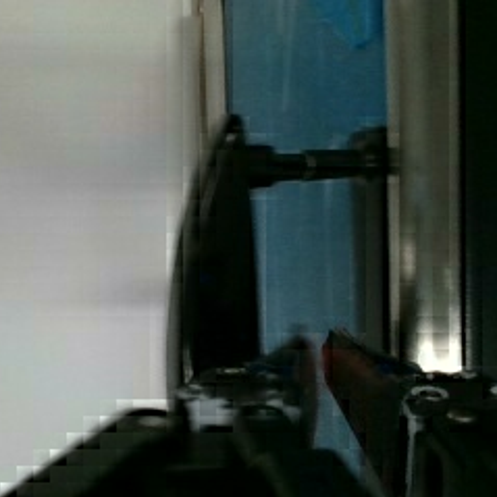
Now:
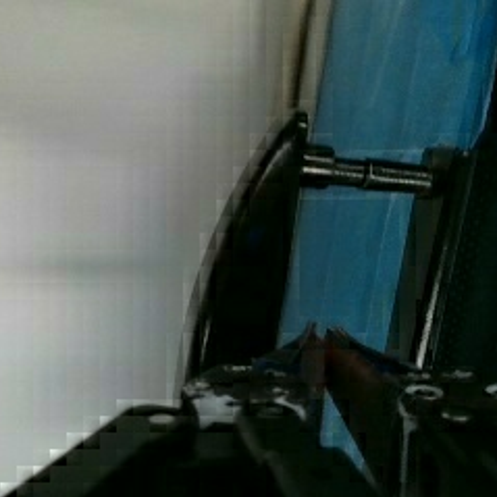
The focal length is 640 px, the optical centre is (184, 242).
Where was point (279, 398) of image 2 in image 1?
on the gripper
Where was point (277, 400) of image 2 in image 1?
on the gripper
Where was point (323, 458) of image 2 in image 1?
on the gripper
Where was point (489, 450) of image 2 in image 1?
on the gripper
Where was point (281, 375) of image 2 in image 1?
on the gripper
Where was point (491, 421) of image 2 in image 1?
on the gripper
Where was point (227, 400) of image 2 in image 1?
on the gripper
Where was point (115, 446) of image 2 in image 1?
on the gripper
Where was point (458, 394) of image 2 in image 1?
on the gripper
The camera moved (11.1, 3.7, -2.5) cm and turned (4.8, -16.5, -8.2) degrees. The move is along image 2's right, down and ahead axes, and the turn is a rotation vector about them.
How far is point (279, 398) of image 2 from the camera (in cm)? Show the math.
Same point in image 1: it moves with the camera, so can't triangulate
Estimated depth ≈ 12.4 cm
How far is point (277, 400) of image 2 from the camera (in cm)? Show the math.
Same point in image 1: it moves with the camera, so can't triangulate
Estimated depth ≈ 12.2 cm
